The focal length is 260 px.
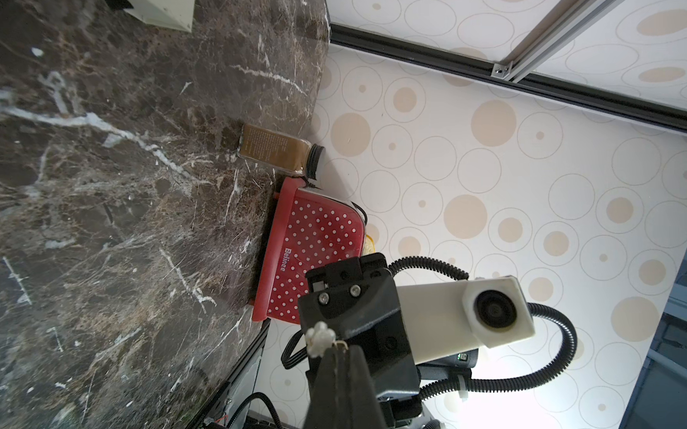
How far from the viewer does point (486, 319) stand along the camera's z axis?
16.3 centimetres

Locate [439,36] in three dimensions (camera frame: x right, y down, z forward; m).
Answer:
(0.214, -0.370, 0.575)

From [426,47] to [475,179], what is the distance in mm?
324

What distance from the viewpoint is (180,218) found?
0.860 ft

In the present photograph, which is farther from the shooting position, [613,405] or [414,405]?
[613,405]

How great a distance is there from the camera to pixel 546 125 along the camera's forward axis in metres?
0.635

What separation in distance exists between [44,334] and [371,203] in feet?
1.956

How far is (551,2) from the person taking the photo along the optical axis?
1.375 ft

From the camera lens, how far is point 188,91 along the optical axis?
22.8 cm

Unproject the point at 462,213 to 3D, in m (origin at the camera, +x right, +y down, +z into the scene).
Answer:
(0.302, -0.003, 0.669)

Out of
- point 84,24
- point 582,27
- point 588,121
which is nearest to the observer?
point 84,24

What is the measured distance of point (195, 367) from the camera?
37.7 centimetres

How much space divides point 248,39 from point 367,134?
1.381 ft

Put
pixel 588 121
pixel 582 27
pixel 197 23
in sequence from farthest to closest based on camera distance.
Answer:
pixel 588 121 > pixel 582 27 > pixel 197 23

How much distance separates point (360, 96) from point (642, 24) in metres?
0.502

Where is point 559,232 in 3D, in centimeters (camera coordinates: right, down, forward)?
(53.4, 4.2, 65.0)

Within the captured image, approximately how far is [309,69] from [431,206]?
419 mm

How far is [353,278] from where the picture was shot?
0.197m

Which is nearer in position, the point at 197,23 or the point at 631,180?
the point at 197,23

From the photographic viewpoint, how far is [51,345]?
170 millimetres

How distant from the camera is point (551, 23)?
18.02 inches

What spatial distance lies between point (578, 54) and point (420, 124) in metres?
0.316

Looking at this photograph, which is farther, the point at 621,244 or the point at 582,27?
the point at 621,244
